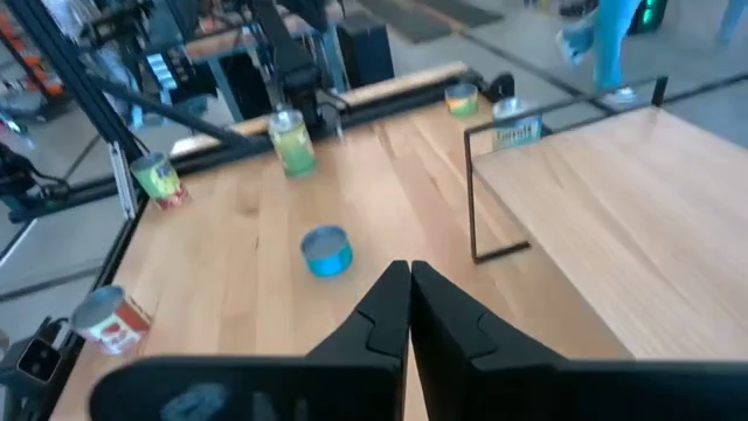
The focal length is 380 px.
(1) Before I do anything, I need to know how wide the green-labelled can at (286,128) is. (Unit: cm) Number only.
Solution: 6.1
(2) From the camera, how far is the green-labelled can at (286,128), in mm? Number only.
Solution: 642
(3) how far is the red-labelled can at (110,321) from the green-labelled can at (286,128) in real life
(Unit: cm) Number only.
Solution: 37.3
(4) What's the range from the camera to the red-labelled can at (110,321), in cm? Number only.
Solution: 44.0
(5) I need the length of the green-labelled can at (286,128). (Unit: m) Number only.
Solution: 0.119
